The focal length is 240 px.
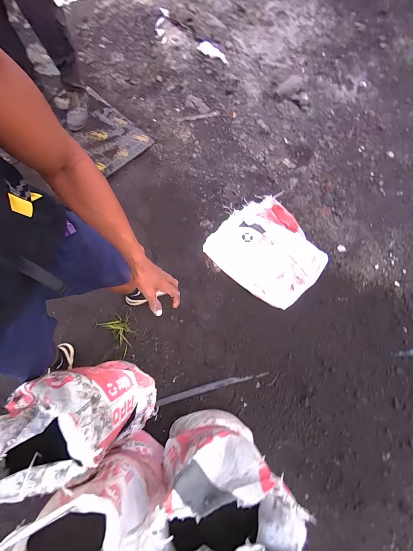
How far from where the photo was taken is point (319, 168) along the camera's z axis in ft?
5.17

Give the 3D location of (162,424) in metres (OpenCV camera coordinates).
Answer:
(-0.206, 0.695, 1.150)

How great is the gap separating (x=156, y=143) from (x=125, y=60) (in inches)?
31.16

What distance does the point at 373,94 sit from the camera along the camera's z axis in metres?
1.71

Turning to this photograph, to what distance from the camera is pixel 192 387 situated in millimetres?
1215

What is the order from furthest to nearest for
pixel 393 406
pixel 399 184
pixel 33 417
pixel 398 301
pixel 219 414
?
pixel 399 184 > pixel 398 301 > pixel 393 406 > pixel 219 414 > pixel 33 417

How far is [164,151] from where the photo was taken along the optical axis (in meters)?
1.50

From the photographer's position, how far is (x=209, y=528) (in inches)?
24.87

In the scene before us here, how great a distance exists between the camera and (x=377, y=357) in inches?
50.60

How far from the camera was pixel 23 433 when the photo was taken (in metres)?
0.62

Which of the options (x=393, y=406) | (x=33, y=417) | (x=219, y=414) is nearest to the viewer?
(x=33, y=417)

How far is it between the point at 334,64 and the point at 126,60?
152.4cm

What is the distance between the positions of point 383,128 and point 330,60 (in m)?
0.65

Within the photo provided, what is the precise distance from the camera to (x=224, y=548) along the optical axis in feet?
1.96

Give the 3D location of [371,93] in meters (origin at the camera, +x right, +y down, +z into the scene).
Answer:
(1.182, -1.306, 1.711)

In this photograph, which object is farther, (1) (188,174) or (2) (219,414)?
(1) (188,174)

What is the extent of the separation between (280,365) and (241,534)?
2.359 ft

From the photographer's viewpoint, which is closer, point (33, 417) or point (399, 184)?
point (33, 417)

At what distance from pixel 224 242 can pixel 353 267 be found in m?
0.77

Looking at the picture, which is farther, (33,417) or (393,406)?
(393,406)

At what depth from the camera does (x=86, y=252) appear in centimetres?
63.7

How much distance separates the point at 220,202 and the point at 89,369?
3.647 ft

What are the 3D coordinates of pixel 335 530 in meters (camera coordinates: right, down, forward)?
(0.568, 1.121, 1.120)
